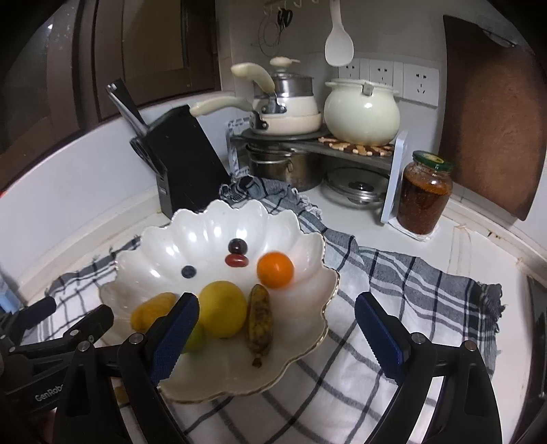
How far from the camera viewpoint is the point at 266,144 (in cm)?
43.0

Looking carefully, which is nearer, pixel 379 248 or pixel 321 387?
pixel 321 387

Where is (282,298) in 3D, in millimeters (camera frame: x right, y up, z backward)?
(7, -78, -250)

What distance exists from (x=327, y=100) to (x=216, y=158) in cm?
26.2

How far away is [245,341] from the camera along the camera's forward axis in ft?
0.684

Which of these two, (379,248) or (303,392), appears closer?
(303,392)

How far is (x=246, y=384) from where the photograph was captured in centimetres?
13.6

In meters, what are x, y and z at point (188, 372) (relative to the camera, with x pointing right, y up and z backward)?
(-0.091, -0.144, -0.172)

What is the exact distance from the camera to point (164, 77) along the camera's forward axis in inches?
14.80

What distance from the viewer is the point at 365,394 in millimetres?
154

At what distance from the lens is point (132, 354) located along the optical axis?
55mm

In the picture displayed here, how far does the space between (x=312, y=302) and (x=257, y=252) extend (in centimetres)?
12.6

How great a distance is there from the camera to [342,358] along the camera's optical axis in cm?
19.3

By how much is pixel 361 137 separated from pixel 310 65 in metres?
0.310

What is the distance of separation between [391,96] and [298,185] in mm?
288

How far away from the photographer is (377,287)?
25.8 cm

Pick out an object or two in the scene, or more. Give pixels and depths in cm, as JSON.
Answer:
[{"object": "blueberry", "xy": [189, 272], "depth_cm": 28.3}, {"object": "red oblong fruit", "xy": [237, 260], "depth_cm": 29.3}, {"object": "jar", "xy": [424, 195], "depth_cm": 29.4}, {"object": "bowl", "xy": [308, 260], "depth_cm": 25.6}]
